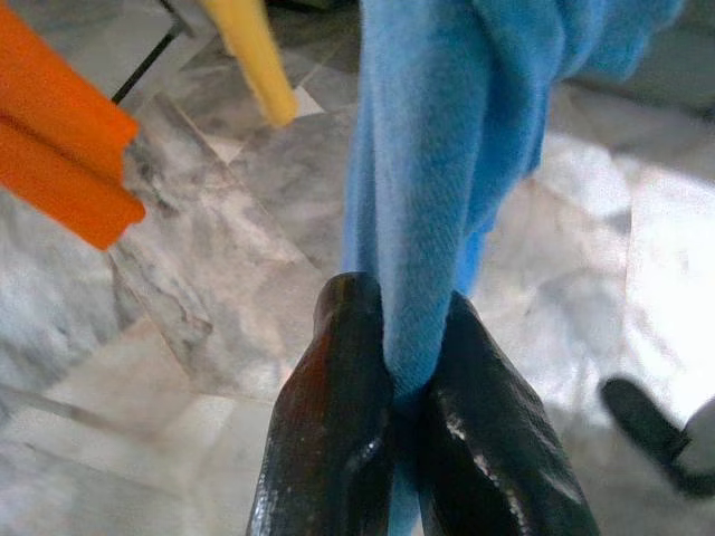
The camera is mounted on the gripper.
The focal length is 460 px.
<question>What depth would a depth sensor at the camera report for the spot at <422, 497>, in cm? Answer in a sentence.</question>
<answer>The z-distance from the camera to the spot at <422, 497> is 6.4 cm.</answer>
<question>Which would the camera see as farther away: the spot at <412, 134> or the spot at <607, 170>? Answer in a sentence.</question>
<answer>Of the spot at <412, 134> and the spot at <607, 170>, the more remote from the camera is the spot at <607, 170>.</answer>
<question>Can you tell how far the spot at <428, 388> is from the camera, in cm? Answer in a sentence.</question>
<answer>In camera coordinates, the spot at <428, 388> has a depth of 6.2 cm.</answer>
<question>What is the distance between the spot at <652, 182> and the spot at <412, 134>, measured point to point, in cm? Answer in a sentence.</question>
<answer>Measured in 3D, the distance from the spot at <652, 182> to the spot at <412, 134> is 94.4 cm.</answer>
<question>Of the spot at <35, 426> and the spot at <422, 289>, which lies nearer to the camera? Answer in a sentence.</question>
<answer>Looking at the spot at <35, 426> and the spot at <422, 289>, what sits nearer the lens is the spot at <422, 289>.</answer>
